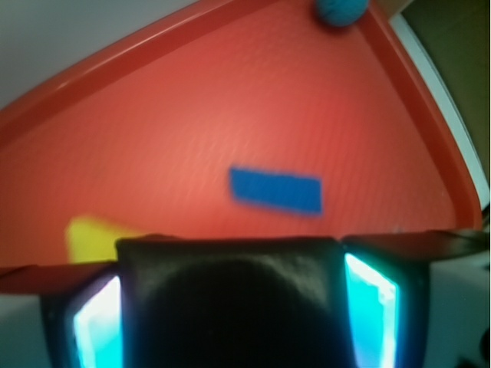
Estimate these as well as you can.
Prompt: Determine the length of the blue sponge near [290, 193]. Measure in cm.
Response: About 6.7 cm

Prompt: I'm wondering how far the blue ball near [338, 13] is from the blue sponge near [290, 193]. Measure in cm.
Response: About 14.3 cm

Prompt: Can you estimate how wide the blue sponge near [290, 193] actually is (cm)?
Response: About 2.5 cm

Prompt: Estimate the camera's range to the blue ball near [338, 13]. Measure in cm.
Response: About 18.4 cm

